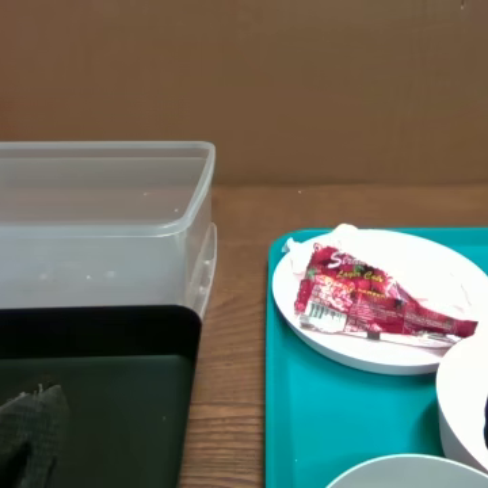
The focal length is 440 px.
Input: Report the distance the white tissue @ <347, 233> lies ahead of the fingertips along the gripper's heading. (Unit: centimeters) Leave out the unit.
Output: 32.3
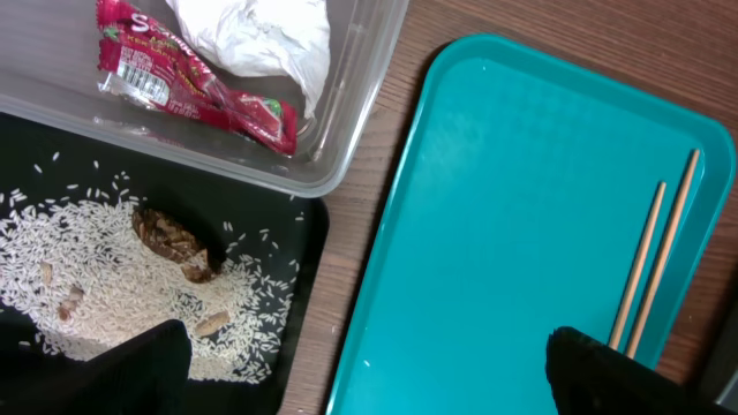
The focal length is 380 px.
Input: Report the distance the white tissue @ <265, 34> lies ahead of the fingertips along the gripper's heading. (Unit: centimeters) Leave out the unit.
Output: 19.6
